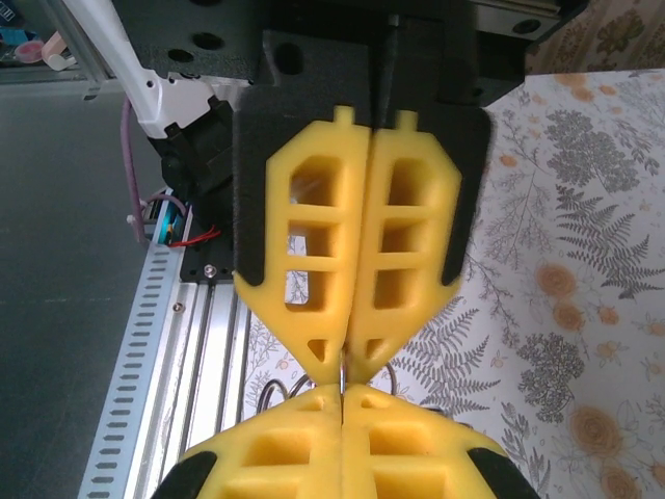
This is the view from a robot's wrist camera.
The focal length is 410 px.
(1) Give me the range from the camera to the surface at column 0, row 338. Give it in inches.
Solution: It's roughly 16.6 in from the lens.
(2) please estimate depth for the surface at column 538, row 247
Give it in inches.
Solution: 17.6 in from the camera.
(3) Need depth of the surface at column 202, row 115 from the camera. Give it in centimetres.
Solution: Roughly 36.6 cm.
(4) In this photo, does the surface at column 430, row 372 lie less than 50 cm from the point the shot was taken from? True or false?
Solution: true
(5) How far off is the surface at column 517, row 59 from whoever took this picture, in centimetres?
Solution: Close to 11.0 cm.
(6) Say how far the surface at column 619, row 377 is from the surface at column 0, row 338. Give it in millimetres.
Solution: About 616 mm apart.
